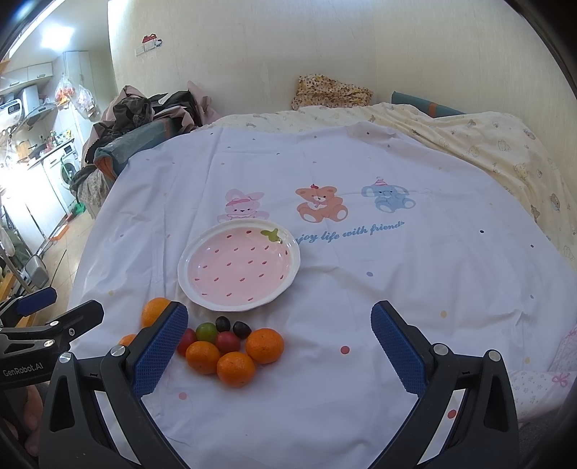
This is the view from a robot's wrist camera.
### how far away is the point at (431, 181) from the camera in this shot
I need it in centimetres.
about 49.2 centimeters

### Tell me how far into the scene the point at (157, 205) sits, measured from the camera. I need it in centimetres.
about 49.6 centimeters

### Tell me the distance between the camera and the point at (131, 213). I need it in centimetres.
about 46.1 centimeters

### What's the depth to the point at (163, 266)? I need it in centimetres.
about 35.6 centimeters

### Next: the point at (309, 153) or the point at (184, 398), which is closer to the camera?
the point at (184, 398)

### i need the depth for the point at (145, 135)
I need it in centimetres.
about 60.8 centimeters

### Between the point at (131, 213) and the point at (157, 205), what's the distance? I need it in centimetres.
about 7.2 centimeters

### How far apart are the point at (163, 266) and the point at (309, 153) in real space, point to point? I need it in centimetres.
about 53.2 centimeters

